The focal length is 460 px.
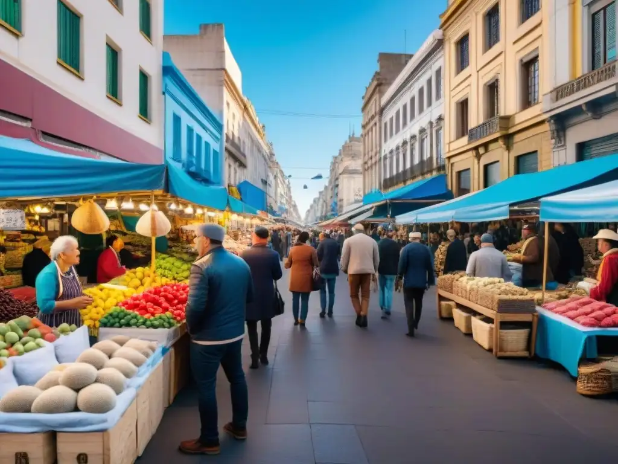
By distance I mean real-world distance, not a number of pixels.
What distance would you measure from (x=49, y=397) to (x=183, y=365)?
238 centimetres

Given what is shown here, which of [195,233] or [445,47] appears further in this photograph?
[445,47]

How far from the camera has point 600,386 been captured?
5.09 meters

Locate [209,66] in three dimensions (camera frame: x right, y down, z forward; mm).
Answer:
(-6176, -10243, 28547)

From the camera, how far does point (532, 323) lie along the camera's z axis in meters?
6.68

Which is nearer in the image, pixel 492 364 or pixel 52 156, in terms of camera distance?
pixel 52 156

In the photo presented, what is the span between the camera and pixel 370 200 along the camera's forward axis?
88.4 ft

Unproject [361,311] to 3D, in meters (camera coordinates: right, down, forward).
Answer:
(1.02, 1.53, 8.90)

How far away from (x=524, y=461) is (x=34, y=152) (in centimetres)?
560

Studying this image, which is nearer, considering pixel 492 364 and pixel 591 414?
pixel 591 414

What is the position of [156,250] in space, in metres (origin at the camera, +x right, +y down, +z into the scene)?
(-3.49, 0.42, 10.58)

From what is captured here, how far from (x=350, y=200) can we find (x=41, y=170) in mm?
72340

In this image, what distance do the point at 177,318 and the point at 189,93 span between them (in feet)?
54.6

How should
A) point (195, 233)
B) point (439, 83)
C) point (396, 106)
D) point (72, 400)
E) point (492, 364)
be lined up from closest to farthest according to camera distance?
point (72, 400) → point (492, 364) → point (195, 233) → point (439, 83) → point (396, 106)

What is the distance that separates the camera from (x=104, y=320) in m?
4.95

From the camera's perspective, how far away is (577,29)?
1366cm

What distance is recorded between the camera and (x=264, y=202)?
43188 millimetres

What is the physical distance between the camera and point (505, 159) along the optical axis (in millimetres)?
18422

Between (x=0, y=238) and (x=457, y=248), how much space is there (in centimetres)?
947

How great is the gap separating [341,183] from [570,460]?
7655 cm

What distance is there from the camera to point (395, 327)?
29.1 ft

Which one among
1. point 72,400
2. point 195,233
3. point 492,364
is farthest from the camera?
point 195,233

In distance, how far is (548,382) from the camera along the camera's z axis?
18.6 feet
